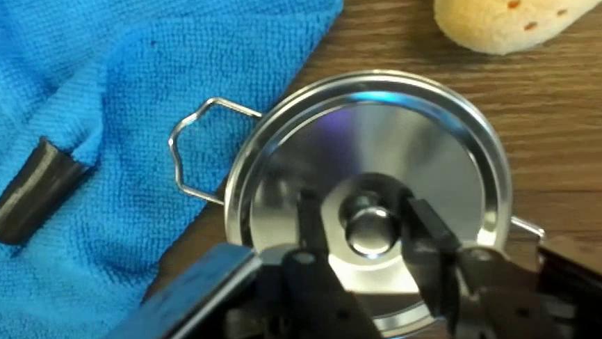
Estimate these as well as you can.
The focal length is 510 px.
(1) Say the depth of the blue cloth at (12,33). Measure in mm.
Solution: 179 mm
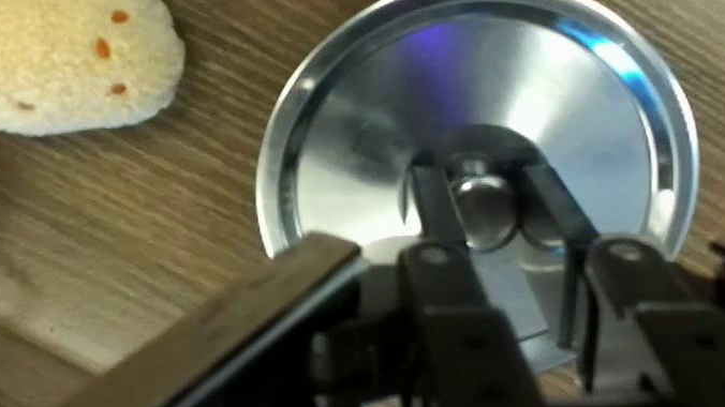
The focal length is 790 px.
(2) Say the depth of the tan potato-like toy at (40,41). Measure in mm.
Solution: 157 mm
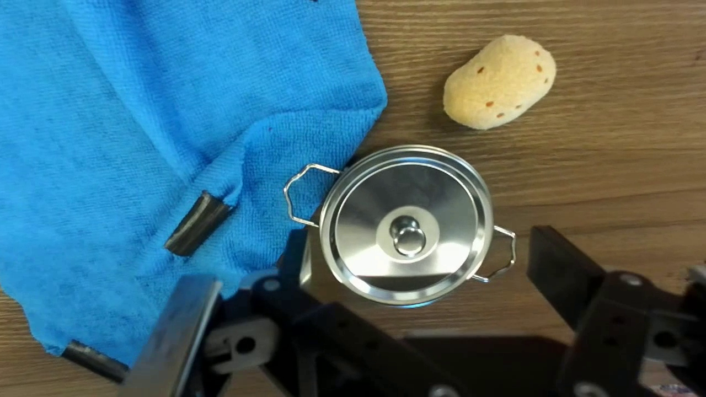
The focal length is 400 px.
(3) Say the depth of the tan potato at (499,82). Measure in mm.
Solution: 202 mm
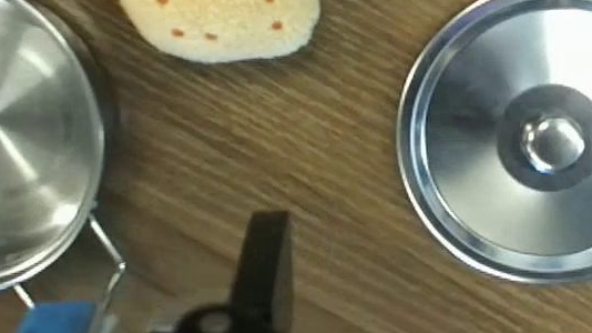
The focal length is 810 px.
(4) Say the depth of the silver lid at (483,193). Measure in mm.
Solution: 266 mm
